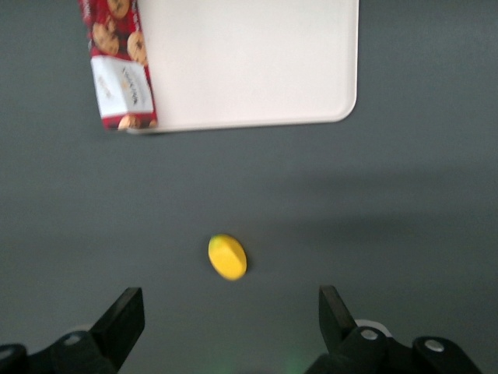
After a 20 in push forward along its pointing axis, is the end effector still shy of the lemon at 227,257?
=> No.
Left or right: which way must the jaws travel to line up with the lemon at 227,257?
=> Left.
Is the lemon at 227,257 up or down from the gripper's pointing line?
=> Down.
